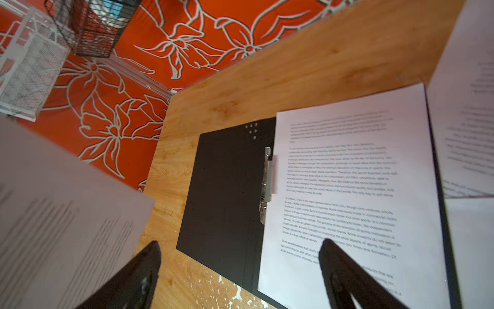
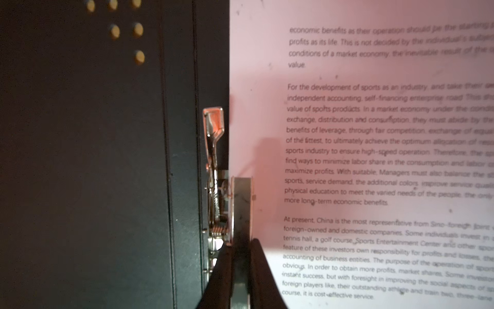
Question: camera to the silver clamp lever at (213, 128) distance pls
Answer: ~101 millimetres

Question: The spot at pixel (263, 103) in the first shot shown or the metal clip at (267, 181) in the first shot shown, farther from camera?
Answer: the spot at pixel (263, 103) in the first shot shown

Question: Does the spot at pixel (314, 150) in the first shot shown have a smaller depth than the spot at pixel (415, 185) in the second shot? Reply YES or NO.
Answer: NO

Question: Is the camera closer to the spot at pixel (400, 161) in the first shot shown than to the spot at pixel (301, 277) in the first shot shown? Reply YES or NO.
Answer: YES

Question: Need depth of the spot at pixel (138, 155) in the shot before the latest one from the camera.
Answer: ~757 millimetres

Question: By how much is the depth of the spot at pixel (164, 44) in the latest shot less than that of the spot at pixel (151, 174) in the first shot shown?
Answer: 602 millimetres

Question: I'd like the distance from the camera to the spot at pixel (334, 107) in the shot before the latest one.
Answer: ~292 millimetres

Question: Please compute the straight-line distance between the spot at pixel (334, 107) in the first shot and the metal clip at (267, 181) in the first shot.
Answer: ~167 millimetres

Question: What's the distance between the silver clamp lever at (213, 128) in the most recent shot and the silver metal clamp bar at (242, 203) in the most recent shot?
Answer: ~43 millimetres

